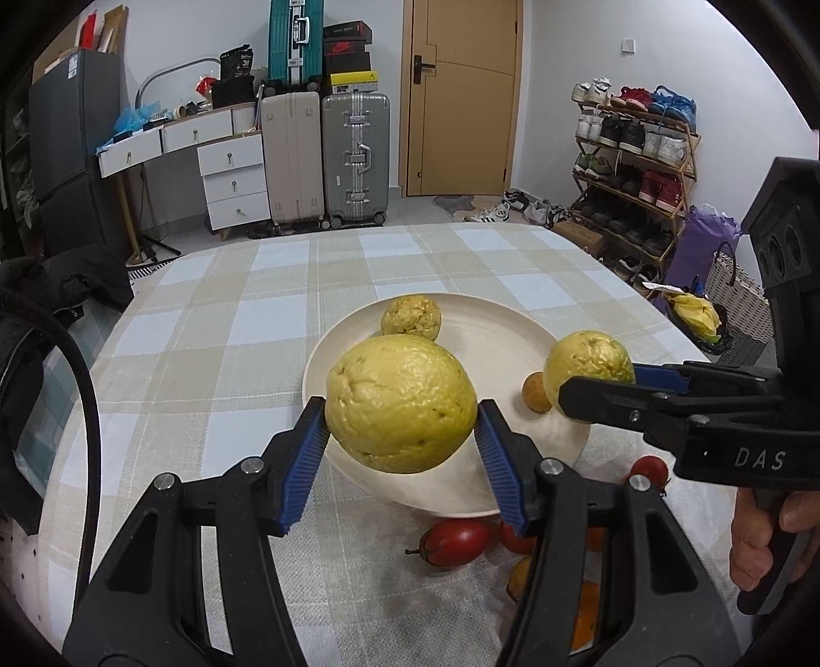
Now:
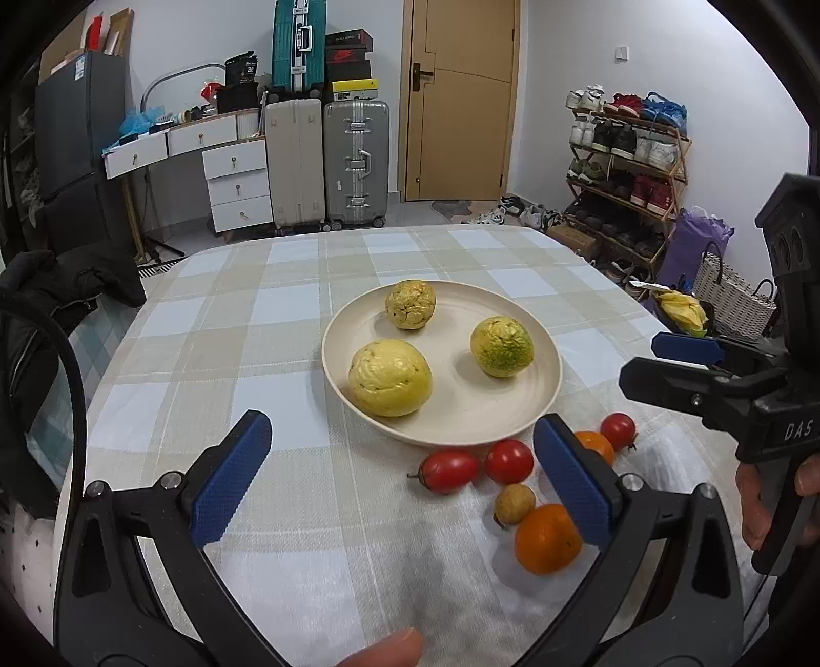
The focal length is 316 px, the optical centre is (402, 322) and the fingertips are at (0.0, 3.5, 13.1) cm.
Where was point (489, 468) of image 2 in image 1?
[504, 535]
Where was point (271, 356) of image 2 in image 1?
[249, 386]
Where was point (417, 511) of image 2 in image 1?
[418, 587]
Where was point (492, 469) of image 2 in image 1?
[506, 536]
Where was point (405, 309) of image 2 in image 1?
[405, 332]
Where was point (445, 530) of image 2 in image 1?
[449, 605]
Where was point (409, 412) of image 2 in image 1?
[407, 465]
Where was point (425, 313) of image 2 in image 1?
[429, 336]
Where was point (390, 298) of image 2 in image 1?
[386, 318]
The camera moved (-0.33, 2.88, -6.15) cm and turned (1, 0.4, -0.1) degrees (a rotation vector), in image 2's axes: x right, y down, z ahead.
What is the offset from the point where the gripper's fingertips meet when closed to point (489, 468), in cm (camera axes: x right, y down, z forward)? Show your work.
Match in image 1: (504, 535)
Lens distortion: too large to triangulate
Depth ≈ 22.3 cm
Right of the camera ≈ 6.9 cm
Down from the camera ≈ 11.6 cm
From the fingertips = (right, down, depth) − fingertips = (6.9, 11.6, 22.3) − (0.0, 3.5, 13.1) = (6.9, 8.1, 9.2) cm
Between the fingers? no
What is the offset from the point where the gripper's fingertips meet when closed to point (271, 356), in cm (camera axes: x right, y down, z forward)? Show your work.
Match in image 1: (249, 386)
Lens distortion: too large to triangulate
Depth ≈ 34.3 cm
Right of the camera ≈ -15.1 cm
Down from the camera ≈ 4.0 cm
From the fingertips = (right, down, depth) − fingertips = (-15.1, 4.0, 34.3) − (0.0, 3.5, 13.1) = (-15.1, 0.5, 21.2) cm
Between the fingers? no
